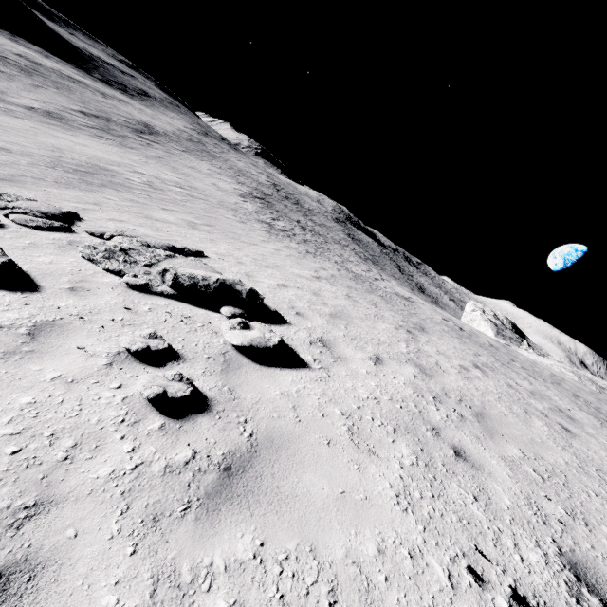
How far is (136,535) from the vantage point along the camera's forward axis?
6.25 ft

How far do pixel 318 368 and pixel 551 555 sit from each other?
314 cm

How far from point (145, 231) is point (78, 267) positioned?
4.79 m

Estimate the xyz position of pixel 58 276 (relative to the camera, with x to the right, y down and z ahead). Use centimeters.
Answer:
(-402, -44, 497)

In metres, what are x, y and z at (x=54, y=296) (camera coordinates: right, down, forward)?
(-3.57, -0.10, 4.35)

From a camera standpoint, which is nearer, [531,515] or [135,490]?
[135,490]

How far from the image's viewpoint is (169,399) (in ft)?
9.77

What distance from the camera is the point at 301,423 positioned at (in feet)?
11.2

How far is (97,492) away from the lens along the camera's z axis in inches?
81.5

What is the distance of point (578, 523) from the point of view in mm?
3309

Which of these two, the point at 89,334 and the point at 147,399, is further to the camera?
the point at 89,334

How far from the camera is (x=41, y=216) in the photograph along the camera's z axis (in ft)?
24.7

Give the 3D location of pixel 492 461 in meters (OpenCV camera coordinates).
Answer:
(2.43, 2.03, 3.90)

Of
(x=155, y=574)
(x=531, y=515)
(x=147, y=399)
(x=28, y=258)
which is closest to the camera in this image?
(x=155, y=574)

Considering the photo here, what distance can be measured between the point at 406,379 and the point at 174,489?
4.25 meters

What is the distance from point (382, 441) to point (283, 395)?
1.30m

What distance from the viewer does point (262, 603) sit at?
1781 mm

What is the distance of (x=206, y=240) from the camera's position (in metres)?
11.8

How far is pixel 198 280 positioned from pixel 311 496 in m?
4.24

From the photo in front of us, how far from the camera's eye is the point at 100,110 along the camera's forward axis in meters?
39.8

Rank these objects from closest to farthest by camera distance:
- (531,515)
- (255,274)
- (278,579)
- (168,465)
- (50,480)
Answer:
(278,579), (50,480), (168,465), (531,515), (255,274)

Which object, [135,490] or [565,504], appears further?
[565,504]

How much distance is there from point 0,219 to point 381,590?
947 cm
